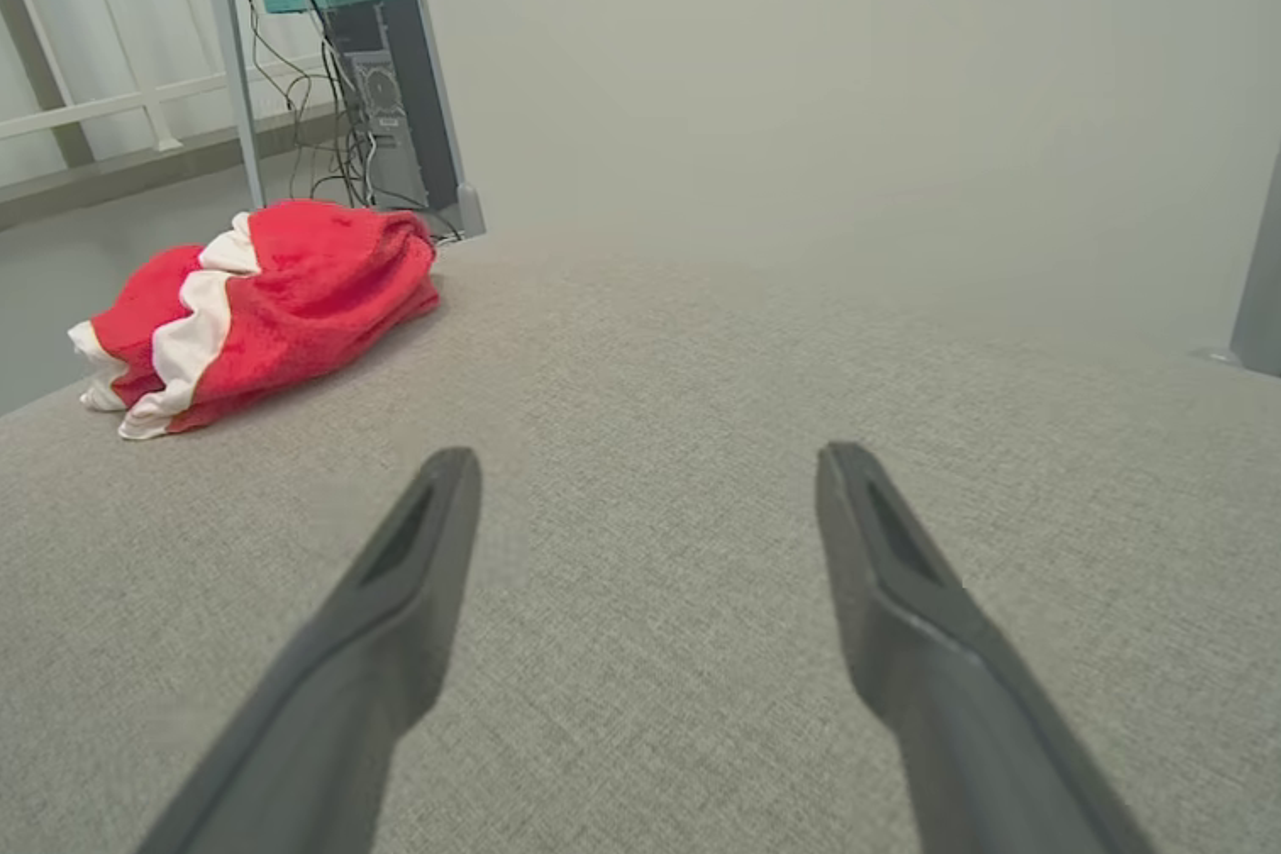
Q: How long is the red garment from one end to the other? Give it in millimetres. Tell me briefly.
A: In real life, the red garment is about 171 millimeters long.
